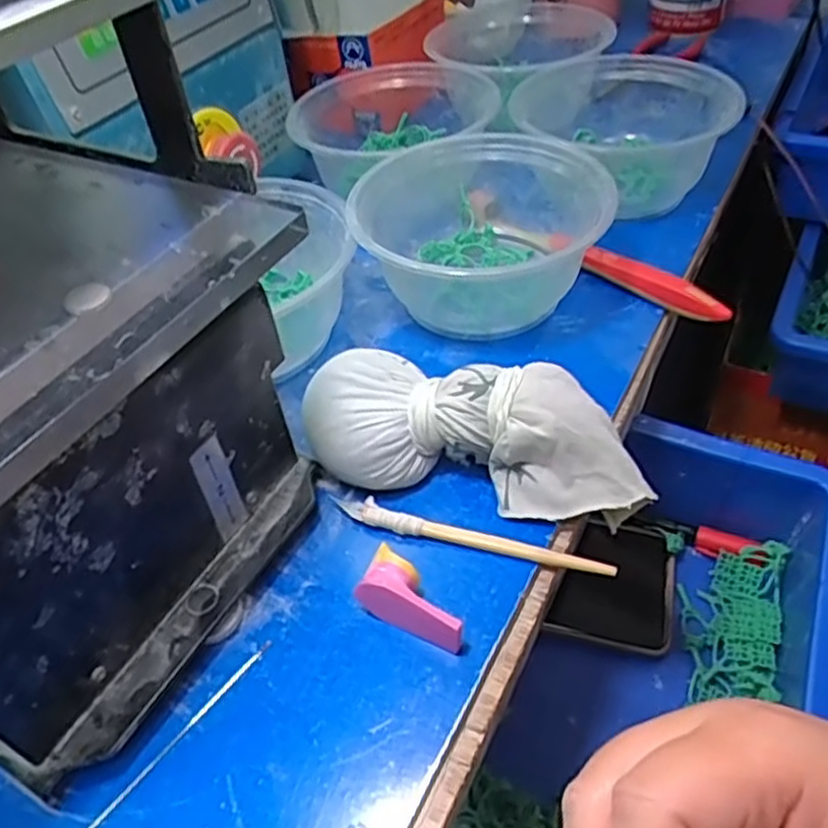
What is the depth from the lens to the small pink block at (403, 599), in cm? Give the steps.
Edge pixels: (366, 570), (461, 647)
Physical size across the line of sight ≈ 4.6 cm
Apparent size = √((461 - 366)² + (647 - 570)²) = 122 px
Focal length ≈ 740 px
Distance = focal length × physical size / apparent size = 740 × 4.6 / 122 = 27.9 cm
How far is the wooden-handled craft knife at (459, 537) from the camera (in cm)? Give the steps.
Edge pixels: (334, 499), (611, 577)
Physical size across the line of sight ≈ 11.9 cm
Apparent size = √((611 - 334)² + (577 - 499)²) = 288 px
Distance = focal length × physical size / apparent size = 740 × 11.9 / 288 = 30.6 cm
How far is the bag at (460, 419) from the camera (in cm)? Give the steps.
Edge pixels: (302, 421), (636, 464)
Physical size across the line of sight ≈ 14.4 cm
Apparent size = √((636 - 302)² + (464 - 421)²) = 337 px
Distance = focal length × physical size / apparent size = 740 × 14.4 / 337 = 31.6 cm
